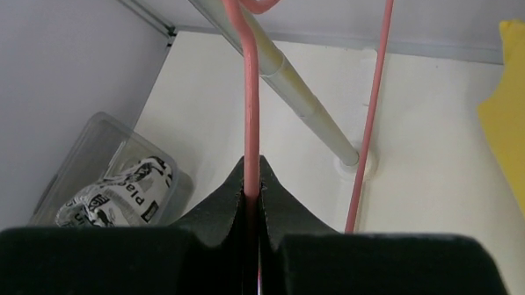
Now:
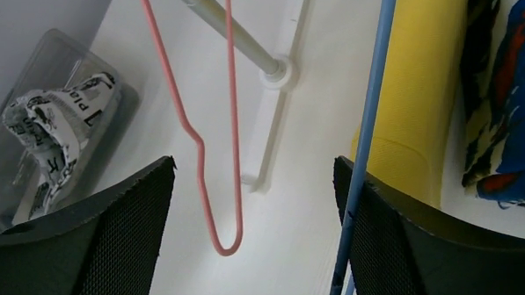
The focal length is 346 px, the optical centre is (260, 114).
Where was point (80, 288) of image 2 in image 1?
on the gripper
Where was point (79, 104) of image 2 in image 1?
[136, 198]
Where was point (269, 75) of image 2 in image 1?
[349, 166]
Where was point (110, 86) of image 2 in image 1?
[161, 172]
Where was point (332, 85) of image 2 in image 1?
[418, 175]
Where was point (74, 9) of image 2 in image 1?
[118, 89]
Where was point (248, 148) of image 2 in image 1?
hidden
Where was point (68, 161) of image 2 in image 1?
hidden
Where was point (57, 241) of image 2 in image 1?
on the gripper
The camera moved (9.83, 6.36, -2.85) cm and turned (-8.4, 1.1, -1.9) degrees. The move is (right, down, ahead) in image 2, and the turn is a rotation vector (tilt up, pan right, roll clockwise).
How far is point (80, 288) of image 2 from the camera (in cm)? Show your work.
Same point in image 1: it moves with the camera, so can't triangulate
Estimated depth ~ 7.3 cm
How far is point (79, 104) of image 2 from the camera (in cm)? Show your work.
Same point in image 1: (136, 198)
Lens distortion: small
Corrected for the turn = (136, 198) rotated by (8.4, -1.1, 1.9) degrees = (130, 142)
Parallax in x = 130 - 79 = 51 px
Pixels from centre = 130 - 260 = -130 px
Depth = (focal length * move right - pixels from centre * move ahead) / parallax = (346 * 9.83 - (-130) * (-2.85)) / 51 = (3401.18 - 370.5) / 51 = 3030.68 / 51 = 59.4 cm
